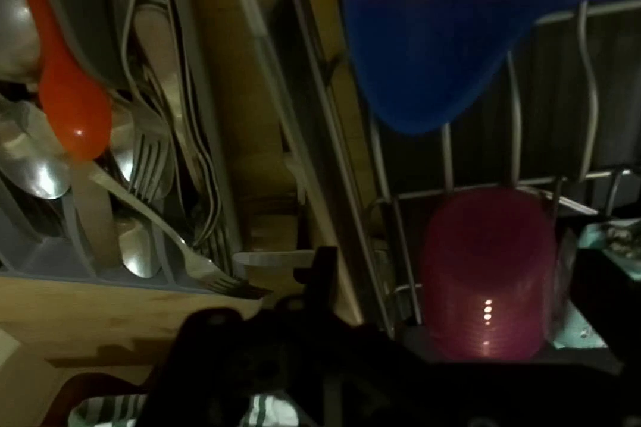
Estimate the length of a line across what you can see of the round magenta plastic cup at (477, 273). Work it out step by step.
Physical size ~ 6.1 cm
Opposite edges: (419, 273), (554, 273)
Size in pixels = 554 - 419 = 135 px
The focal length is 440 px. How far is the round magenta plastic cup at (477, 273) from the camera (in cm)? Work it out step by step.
Depth = focal length * physical size / size in pixels = 440 * 6.1 / 135 = 19.9 cm
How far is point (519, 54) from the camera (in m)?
0.216
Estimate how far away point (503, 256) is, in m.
0.189
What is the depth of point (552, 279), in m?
0.202
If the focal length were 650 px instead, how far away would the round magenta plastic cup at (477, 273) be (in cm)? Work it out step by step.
Depth = focal length * physical size / size in pixels = 650 * 6.1 / 135 = 29.4 cm
